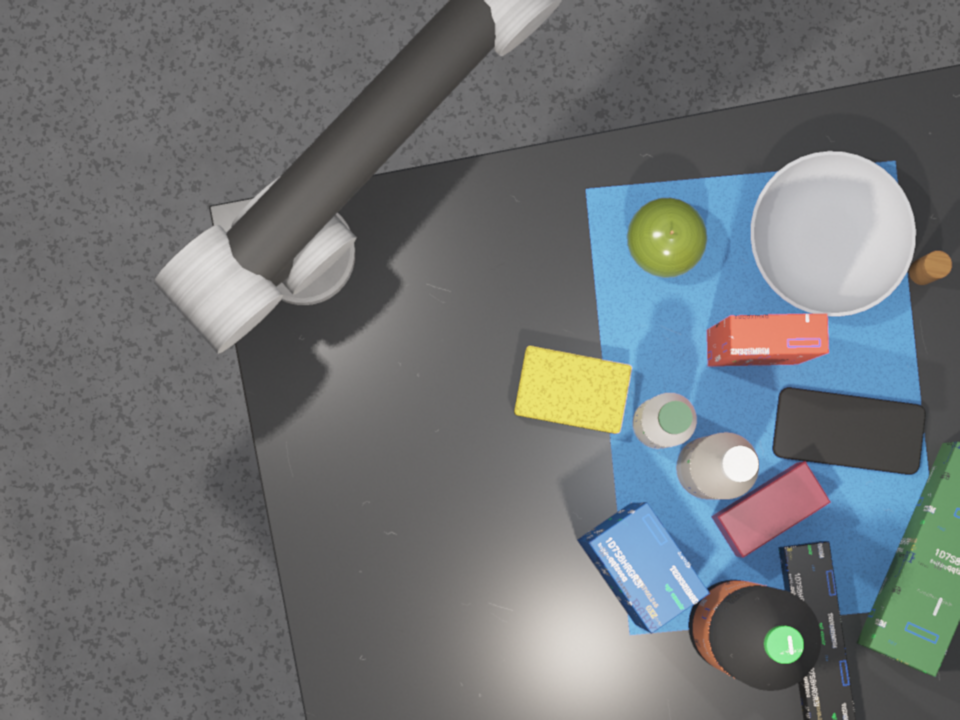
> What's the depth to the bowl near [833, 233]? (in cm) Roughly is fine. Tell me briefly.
Approximately 225 centimetres.
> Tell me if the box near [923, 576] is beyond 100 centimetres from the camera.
yep
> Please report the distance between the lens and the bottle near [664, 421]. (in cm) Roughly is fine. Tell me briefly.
About 208 centimetres from the camera.
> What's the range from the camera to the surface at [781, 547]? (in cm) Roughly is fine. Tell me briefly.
Looks like 221 centimetres.
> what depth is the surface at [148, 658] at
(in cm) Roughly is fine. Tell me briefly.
The depth is 284 centimetres.
